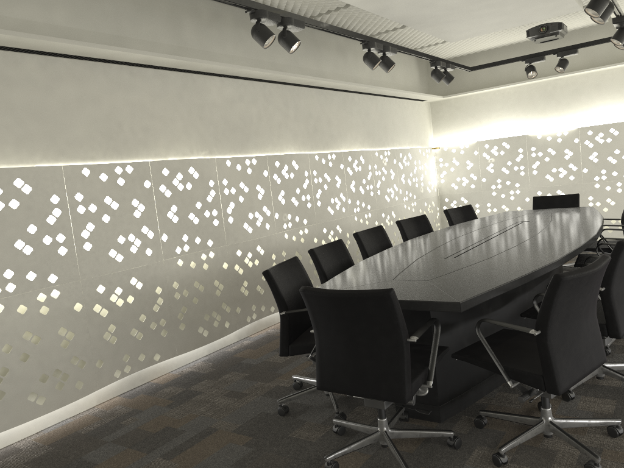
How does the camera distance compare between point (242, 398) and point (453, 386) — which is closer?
point (453, 386)

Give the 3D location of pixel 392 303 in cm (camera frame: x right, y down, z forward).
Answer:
(29, 25, 195)

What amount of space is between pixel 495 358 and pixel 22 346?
2322mm

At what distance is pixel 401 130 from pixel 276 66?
242 cm

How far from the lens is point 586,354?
207 centimetres

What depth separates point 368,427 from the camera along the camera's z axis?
2329mm

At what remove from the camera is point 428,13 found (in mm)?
3513

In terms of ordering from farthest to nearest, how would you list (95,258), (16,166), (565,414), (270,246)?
(270,246) > (95,258) > (16,166) > (565,414)

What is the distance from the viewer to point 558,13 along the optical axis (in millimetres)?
3898

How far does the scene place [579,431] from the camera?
2278mm

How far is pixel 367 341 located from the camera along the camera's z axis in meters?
2.07

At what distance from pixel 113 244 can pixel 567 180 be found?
536cm

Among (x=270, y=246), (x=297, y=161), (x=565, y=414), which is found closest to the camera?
(x=565, y=414)

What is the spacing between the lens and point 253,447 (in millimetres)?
2459

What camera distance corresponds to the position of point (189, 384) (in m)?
3.35

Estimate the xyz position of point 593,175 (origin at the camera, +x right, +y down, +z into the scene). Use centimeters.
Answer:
(328, -68, 631)

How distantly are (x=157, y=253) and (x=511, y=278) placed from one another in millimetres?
2208

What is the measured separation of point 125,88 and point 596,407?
10.4 feet

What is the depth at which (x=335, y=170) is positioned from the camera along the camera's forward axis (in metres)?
5.31

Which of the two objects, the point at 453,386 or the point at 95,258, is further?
the point at 95,258

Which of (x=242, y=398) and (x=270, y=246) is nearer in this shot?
(x=242, y=398)

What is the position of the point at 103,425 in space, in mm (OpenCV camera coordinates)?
(-1115, 1023, 2894)

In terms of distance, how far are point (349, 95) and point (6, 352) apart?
4058 millimetres
